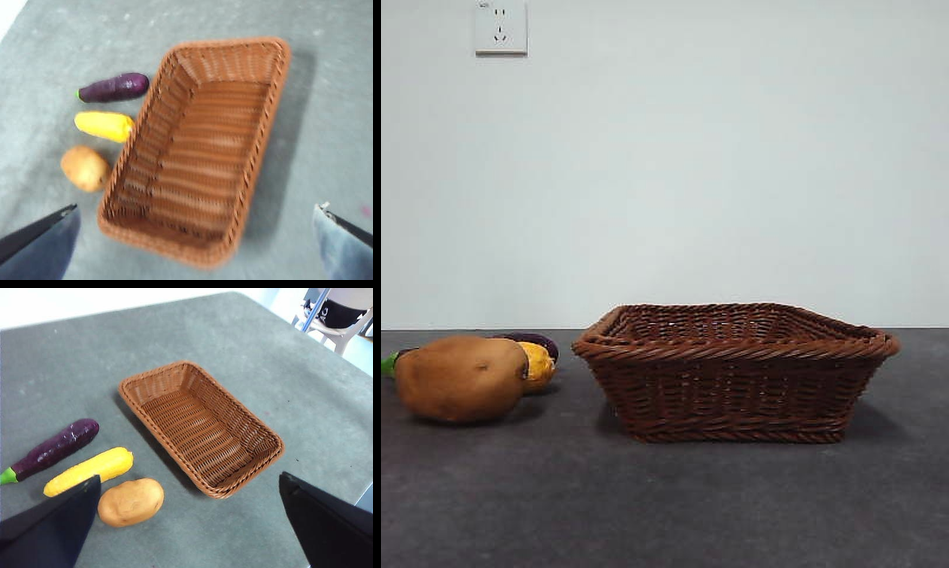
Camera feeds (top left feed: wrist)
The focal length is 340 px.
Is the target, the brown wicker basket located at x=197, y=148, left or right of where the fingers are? left
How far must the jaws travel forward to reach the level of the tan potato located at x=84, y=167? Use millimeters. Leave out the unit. 341
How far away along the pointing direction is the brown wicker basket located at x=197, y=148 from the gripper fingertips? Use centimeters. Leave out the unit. 34.0
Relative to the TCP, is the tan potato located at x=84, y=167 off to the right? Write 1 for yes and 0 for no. 0
